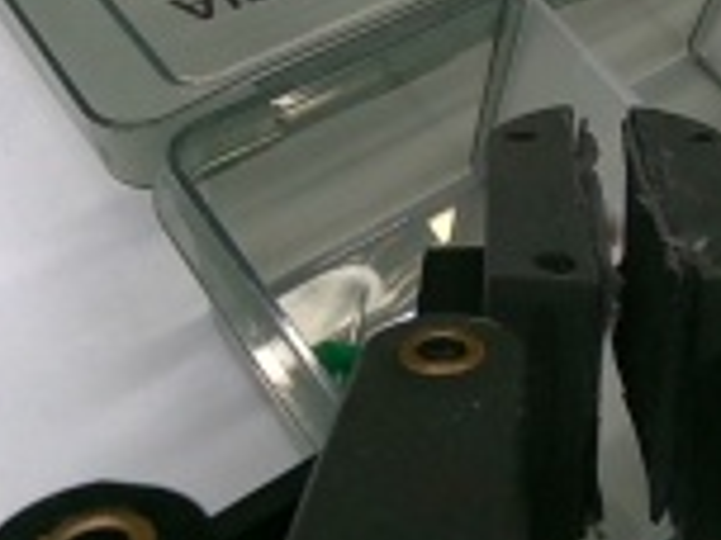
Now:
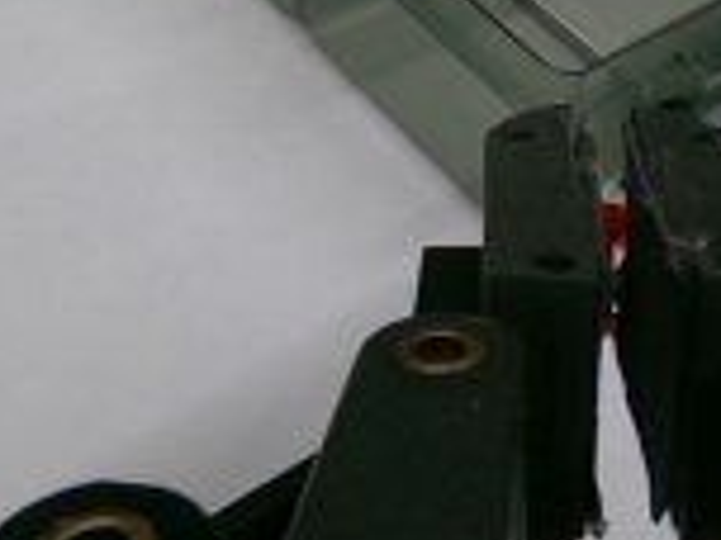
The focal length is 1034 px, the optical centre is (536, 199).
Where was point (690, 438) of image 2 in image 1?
on the gripper
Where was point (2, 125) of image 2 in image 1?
out of view
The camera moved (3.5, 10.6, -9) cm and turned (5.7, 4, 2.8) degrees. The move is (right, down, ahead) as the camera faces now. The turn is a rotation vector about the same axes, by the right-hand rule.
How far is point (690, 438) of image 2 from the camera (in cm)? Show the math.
Match in image 1: it moves with the camera, so can't triangulate
Depth ≈ 8.3 cm
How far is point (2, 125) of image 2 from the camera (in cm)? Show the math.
Match in image 1: out of view, so can't triangulate
Depth ≈ 17.7 cm
